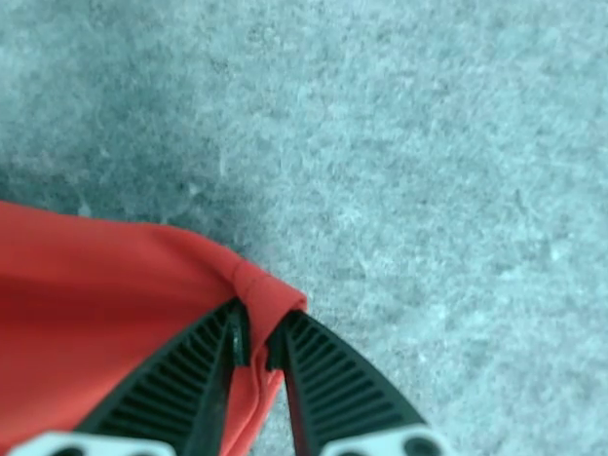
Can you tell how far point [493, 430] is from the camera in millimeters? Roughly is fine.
153 mm.
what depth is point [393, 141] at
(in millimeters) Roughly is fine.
Maybe 162 mm.
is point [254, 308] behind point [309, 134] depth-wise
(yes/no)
No.
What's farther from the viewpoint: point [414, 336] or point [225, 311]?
Farther: point [414, 336]
